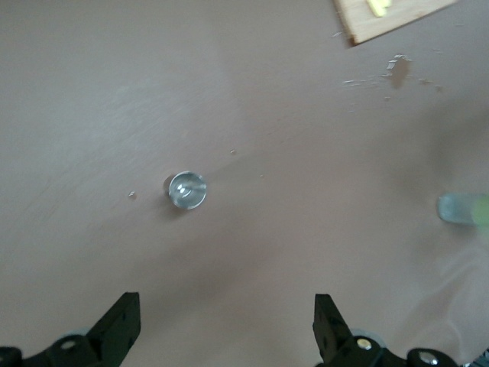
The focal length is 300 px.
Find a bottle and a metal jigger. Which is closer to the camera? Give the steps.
Bottle: pixel (461, 208), depth ≈ 67.4 cm
Metal jigger: pixel (187, 189), depth ≈ 38.8 cm
Comparison: 38.8 < 67.4
Closer to the camera: metal jigger
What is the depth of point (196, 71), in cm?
49.9
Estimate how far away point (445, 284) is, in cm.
74.1
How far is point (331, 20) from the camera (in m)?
0.59
